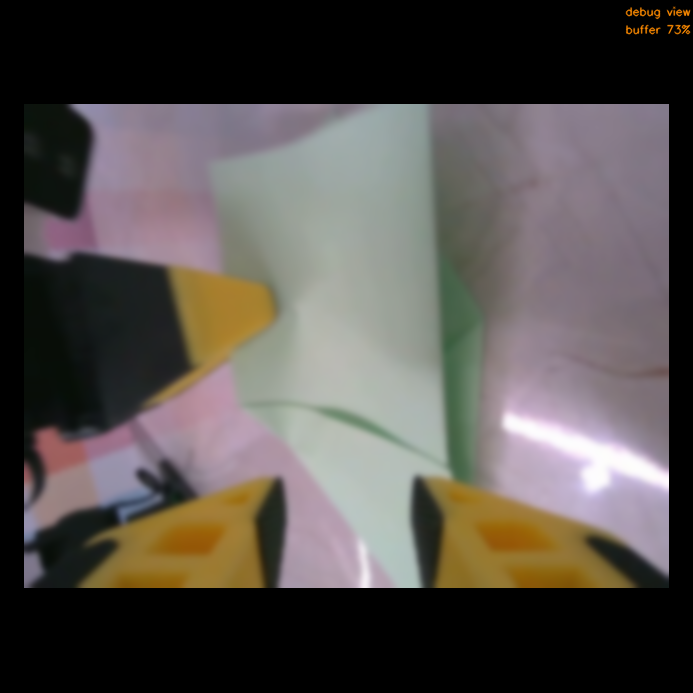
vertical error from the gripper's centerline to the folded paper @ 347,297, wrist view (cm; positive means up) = +2.5
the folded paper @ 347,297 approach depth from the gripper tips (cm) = 7.0
